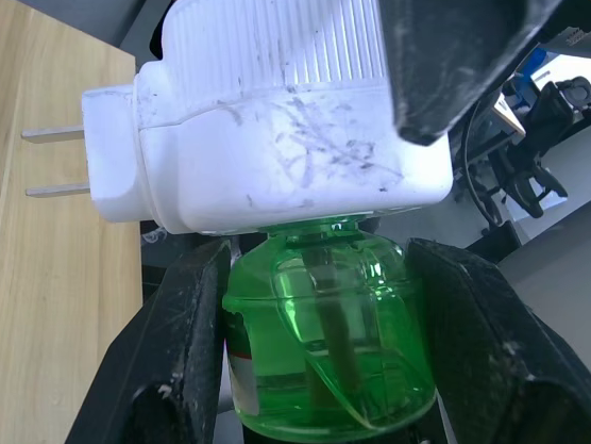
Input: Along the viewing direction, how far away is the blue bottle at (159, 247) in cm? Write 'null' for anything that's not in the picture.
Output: null
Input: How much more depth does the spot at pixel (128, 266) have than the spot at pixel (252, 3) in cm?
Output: 25.2 centimeters
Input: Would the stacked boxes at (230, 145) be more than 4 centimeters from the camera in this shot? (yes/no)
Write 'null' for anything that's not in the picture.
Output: null
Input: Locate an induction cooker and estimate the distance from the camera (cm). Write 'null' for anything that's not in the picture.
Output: null
